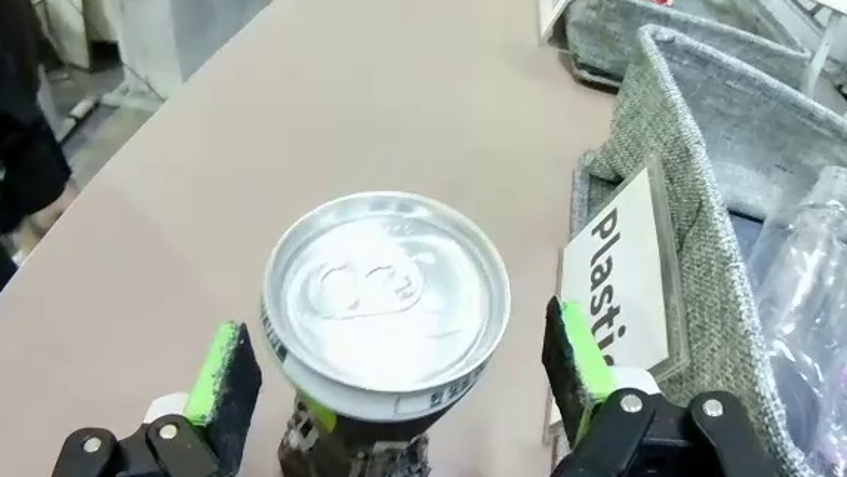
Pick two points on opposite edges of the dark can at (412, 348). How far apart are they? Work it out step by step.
Actual span: about 4.4 cm
Edge pixels: (275, 352), (494, 346)
Span in the image = sqrt((494 - 275)^2 + (352 - 346)^2) = 219 px
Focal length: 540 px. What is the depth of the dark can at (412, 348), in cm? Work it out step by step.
Depth = focal length * actual span / span in the image = 540 * 4.4 / 219 = 10.8 cm
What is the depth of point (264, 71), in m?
0.420
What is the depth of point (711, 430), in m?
0.084
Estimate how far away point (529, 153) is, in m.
0.359
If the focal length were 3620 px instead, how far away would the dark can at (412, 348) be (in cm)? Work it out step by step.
Depth = focal length * actual span / span in the image = 3620 * 4.4 / 219 = 72.7 cm
